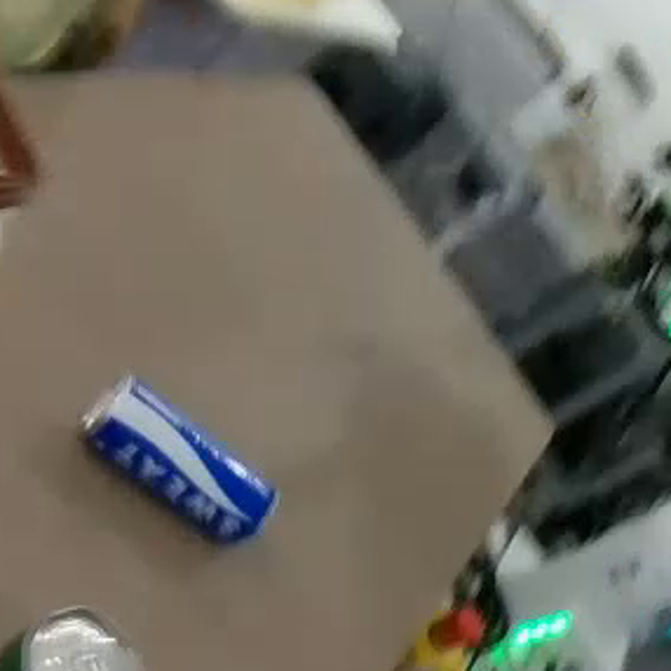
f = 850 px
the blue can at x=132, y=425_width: 5.5 centimetres
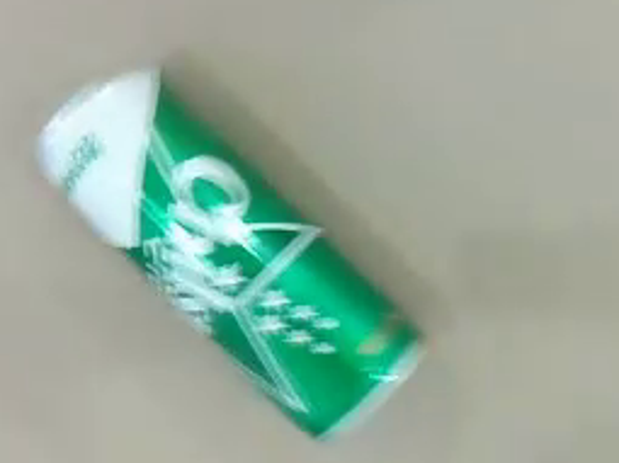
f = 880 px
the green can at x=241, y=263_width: 4.5 centimetres
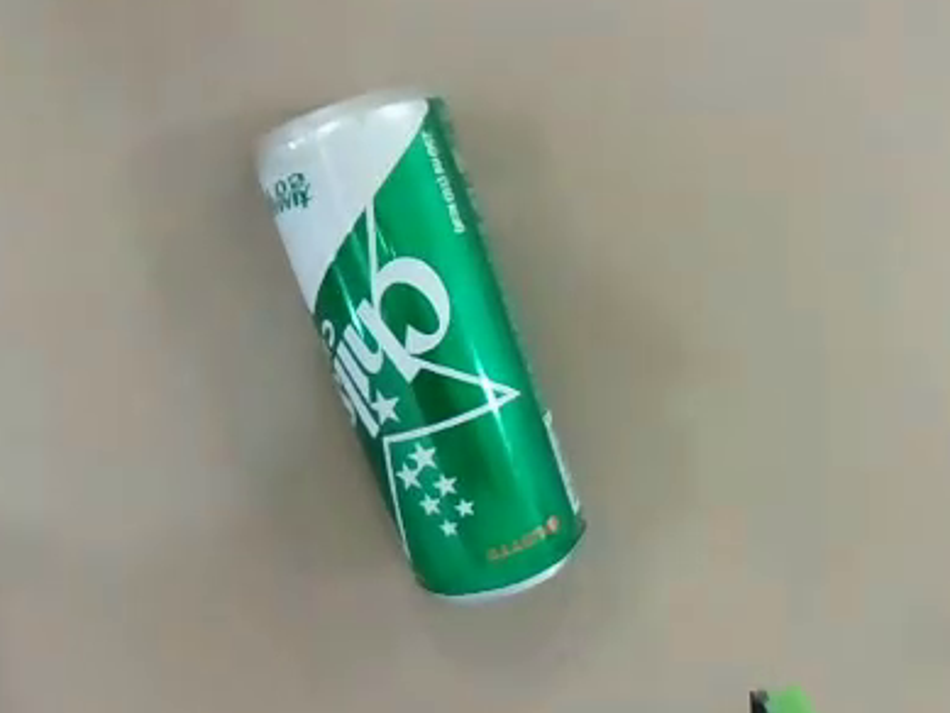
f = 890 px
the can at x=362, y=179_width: 4.7 centimetres
